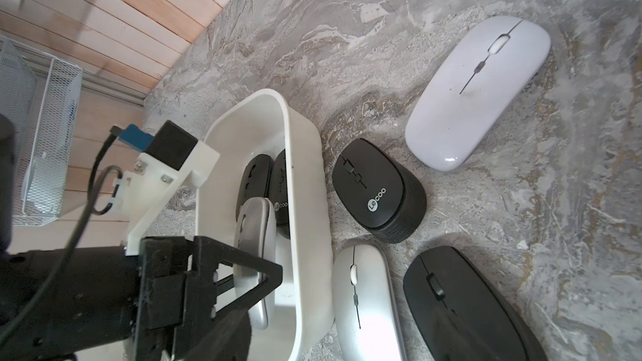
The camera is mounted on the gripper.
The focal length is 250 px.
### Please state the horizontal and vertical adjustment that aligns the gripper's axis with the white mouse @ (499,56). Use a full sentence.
To line the gripper up with the white mouse @ (499,56) in its own frame, it should move 11 centimetres to the right and 8 centimetres up.

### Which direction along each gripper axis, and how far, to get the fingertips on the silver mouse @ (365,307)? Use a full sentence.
The hand-frame displacement from the fingertips to the silver mouse @ (365,307) is 2 centimetres to the right, 9 centimetres down and 8 centimetres forward.

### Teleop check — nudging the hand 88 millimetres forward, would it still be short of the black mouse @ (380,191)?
Yes.

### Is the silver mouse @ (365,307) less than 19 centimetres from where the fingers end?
Yes.

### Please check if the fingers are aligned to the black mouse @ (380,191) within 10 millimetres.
No.

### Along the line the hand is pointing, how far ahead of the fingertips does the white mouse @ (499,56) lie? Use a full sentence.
Only counting the approach direction, the white mouse @ (499,56) is forward of the fingertip plane by 13 centimetres.

